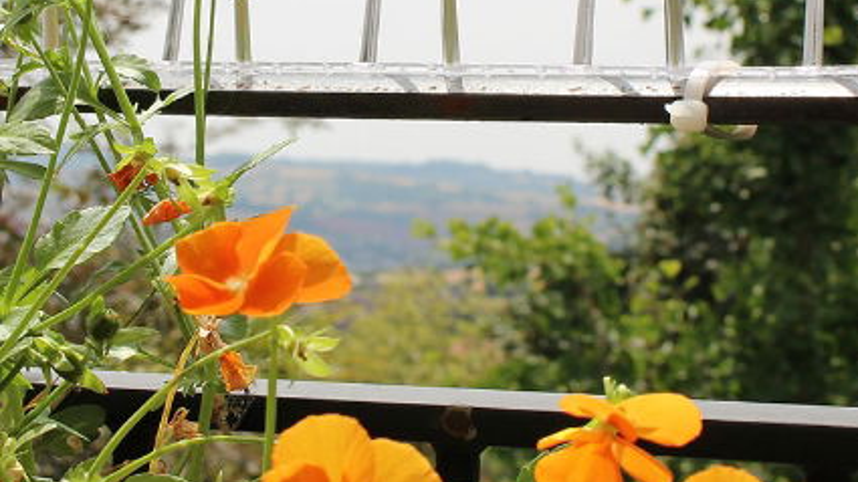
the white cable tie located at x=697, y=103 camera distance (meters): 0.738
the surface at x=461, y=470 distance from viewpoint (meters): 0.844
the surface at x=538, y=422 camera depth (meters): 0.825
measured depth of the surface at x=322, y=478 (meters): 0.489
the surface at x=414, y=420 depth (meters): 0.832
